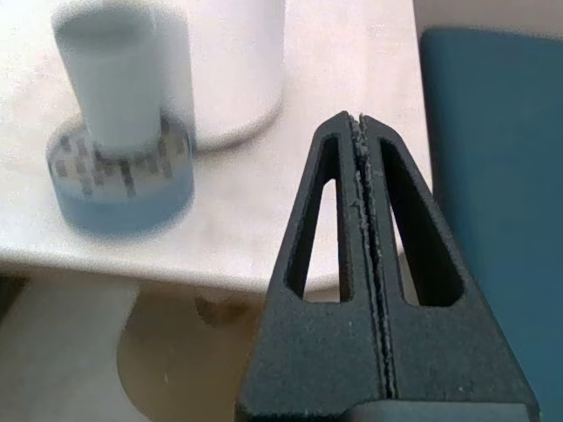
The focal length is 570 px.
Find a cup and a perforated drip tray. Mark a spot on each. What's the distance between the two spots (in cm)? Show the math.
Cup: at (105, 31), depth ≈ 44.9 cm
Perforated drip tray: at (124, 192), depth ≈ 44.5 cm
Difference in the image plane ≈ 12.9 cm
Depth difference = 44.9 - 44.5 = 0.4 cm
Total distance = √(difference in the image plane² + depth difference²) = √(12.9² + 0.4²) = 12.9 cm
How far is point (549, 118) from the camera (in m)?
1.135
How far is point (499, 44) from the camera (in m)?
1.388
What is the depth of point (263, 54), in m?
0.547
